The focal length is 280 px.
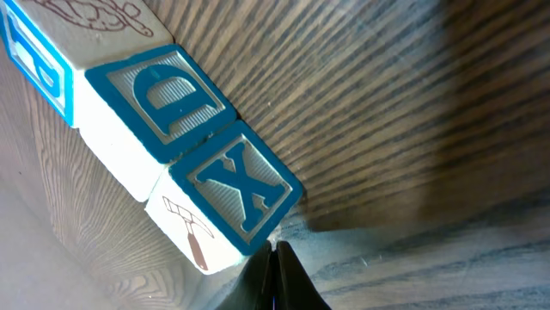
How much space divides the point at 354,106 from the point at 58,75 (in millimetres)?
74

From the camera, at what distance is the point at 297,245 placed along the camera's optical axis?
0.105 meters

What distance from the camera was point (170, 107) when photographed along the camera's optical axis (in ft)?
0.243

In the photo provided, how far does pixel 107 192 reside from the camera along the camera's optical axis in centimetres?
20.7

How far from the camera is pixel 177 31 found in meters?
0.082

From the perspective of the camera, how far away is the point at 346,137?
0.226 ft

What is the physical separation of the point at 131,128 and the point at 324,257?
2.95 inches

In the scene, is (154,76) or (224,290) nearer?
(154,76)

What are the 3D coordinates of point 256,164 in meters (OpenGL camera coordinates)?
(-0.005, -0.003, -0.081)

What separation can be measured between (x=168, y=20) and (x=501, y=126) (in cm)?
8.6

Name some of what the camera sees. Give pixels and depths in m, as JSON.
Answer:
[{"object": "desk", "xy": [412, 103], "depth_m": 0.056}]

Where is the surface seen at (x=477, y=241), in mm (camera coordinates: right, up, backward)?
(47, -20, -63)

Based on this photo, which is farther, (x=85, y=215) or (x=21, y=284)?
(x=21, y=284)

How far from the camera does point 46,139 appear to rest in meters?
0.229

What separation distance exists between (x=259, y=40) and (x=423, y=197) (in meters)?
0.054

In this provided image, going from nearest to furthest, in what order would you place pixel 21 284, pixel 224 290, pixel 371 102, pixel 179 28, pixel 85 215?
pixel 371 102, pixel 179 28, pixel 224 290, pixel 85 215, pixel 21 284

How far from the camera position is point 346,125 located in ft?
0.220

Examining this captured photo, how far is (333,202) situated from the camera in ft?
0.272
